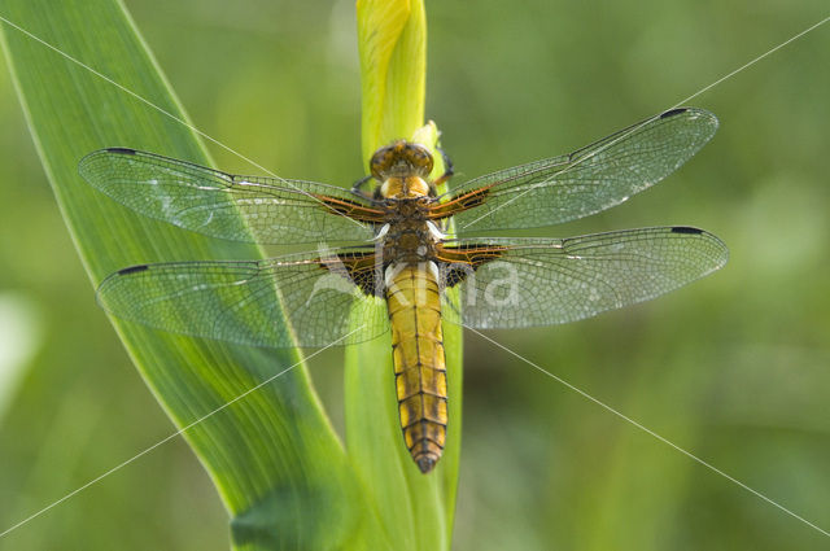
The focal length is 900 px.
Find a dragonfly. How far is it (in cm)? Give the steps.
Location: (406, 253)
Edge pixels: (105, 279), (723, 243)
Apparent size = √((723 - 105)² + (279 - 243)²) = 619 px
Actual size ≈ 7.2 cm
Depth = focal length × actual size / apparent size = 900 × 7.2 / 619 = 10.5 cm
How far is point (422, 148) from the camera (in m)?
0.102
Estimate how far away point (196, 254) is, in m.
0.098
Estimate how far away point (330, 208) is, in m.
0.107
